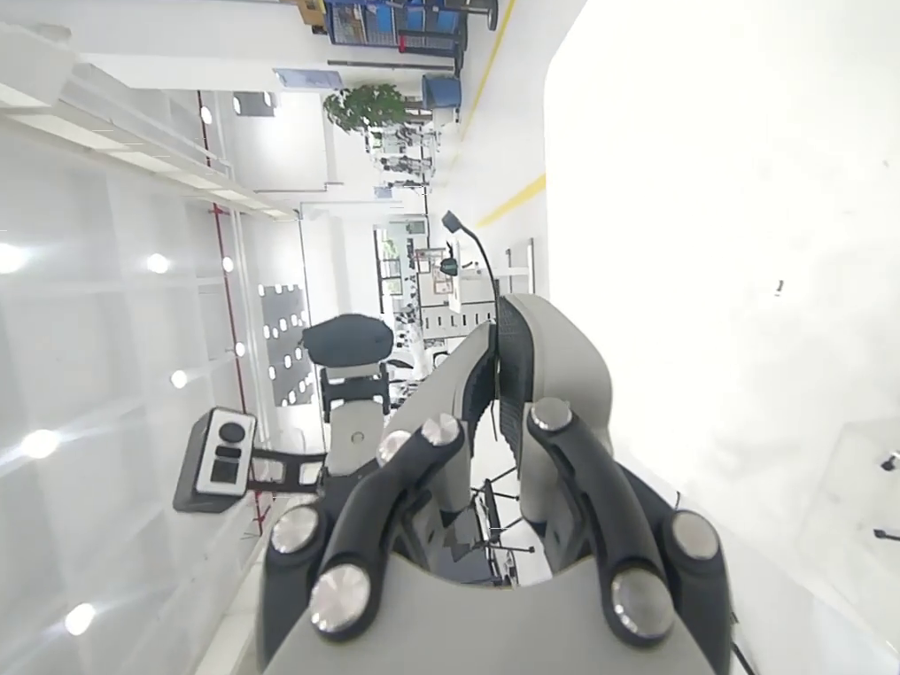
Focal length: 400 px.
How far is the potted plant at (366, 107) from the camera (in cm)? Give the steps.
Real span ≈ 103.0 cm
Opposite edges: (328, 116), (405, 100)
Span in pixels = √((405 - 328)² + (116 - 100)²) = 79 px
Depth = focal length × real span / span in pixels = 400 × 103.0 / 79 = 521.5 cm
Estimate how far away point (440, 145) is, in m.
5.788
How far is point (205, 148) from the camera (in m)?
6.125
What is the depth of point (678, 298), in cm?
38.5
